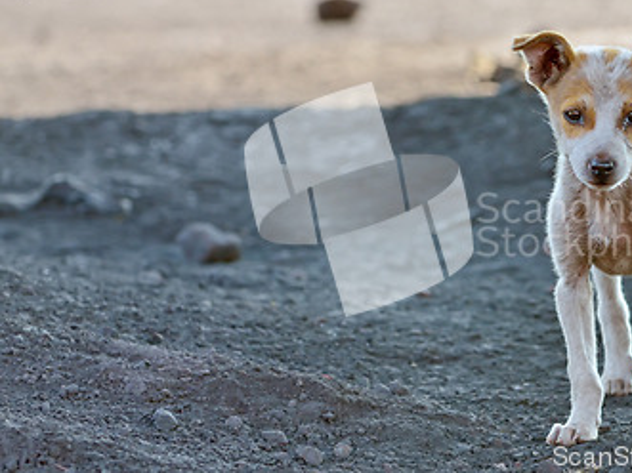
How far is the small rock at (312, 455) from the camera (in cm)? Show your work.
Endpoints: (295, 450), (324, 460)
Actual size ≈ 12.4 cm
Apparent size = √((324 − 295)² + (460 − 450)²) = 31 px
Focal length ≈ 1350 px
Depth = focal length × actual size / apparent size = 1350 × 12.4 / 31 = 540.0 cm
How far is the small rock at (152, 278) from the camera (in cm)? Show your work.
Endpoints: (137, 278), (164, 276)
Actual size ≈ 17.1 cm
Apparent size = √((164 − 137)² + (278 − 276)²) = 27 px
Depth = focal length × actual size / apparent size = 1350 × 17.1 / 27 = 855.0 cm
